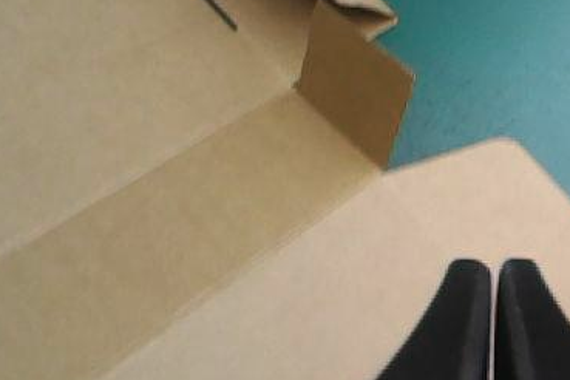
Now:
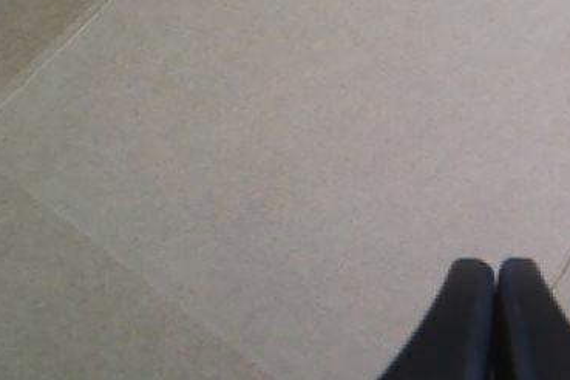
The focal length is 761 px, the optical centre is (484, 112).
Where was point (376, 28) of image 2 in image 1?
out of view
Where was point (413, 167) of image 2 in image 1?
out of view
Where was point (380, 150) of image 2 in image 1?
out of view
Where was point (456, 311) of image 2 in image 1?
on the gripper
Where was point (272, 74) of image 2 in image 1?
out of view
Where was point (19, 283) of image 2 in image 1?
out of view
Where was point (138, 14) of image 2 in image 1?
out of view
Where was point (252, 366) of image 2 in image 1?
out of view
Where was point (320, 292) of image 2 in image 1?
out of view
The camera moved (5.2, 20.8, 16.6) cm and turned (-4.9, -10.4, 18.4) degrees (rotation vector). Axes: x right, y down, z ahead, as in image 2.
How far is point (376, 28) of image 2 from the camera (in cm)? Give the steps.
Match in image 1: out of view, so can't triangulate
Depth ≈ 28.0 cm
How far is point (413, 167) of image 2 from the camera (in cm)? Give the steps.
Match in image 1: out of view, so can't triangulate
Depth ≈ 25.5 cm
